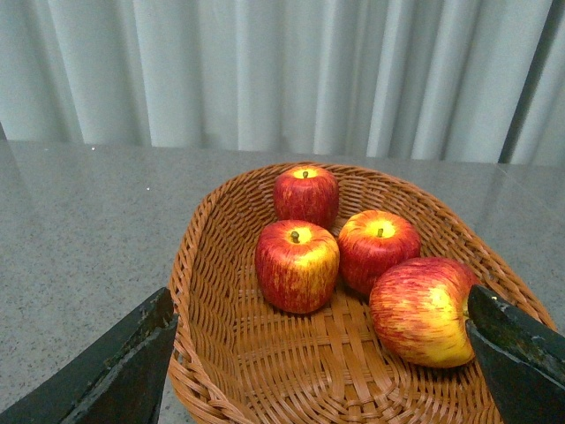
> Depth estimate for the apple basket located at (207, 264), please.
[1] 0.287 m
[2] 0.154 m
[1] 0.287 m
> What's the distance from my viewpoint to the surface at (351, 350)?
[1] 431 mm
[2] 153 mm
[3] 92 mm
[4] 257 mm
[4] 257 mm
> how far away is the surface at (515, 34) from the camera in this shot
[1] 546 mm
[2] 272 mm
[1] 546 mm
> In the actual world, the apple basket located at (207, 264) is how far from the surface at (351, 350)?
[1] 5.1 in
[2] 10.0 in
[1] 5.1 in
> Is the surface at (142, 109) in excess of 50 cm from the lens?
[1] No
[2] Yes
[2] Yes
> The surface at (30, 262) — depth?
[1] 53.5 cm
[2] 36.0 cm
[2] 36.0 cm
